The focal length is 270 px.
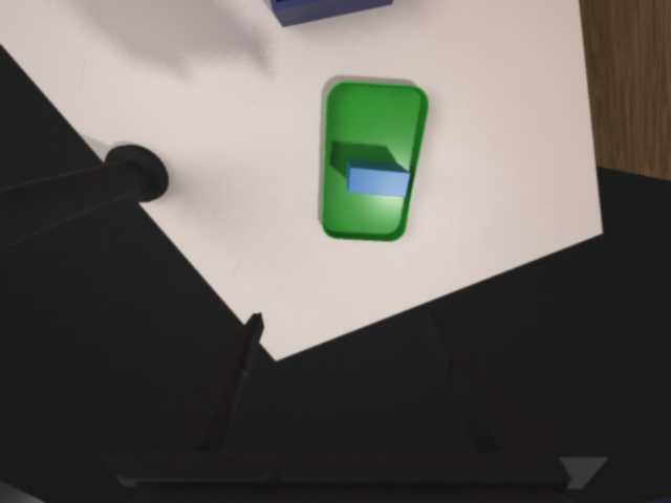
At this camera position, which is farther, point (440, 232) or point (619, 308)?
point (619, 308)

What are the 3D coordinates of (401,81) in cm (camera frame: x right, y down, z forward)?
(9.3, -24.3, 38.7)

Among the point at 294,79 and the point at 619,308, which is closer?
the point at 294,79

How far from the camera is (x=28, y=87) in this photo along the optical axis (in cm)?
119.6

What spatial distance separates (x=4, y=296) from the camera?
1701mm

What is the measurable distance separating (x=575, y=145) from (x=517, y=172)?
0.286 ft

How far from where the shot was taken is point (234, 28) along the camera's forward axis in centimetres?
36.3

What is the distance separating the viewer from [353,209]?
0.469 m

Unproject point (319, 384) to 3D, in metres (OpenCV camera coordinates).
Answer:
(-0.122, 0.993, 2.036)

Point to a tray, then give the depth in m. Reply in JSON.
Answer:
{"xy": [370, 136], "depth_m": 0.417}

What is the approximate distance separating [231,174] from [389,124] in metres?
0.264

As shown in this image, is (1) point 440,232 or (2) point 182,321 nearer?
(1) point 440,232

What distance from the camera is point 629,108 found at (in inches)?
21.27

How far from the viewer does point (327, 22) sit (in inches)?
14.12

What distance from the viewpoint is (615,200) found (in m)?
1.395

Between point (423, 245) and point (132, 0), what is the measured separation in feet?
1.796

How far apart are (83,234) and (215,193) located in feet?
5.207

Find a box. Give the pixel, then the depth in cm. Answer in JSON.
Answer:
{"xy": [376, 177], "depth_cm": 35.8}

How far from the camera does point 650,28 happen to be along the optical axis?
451mm
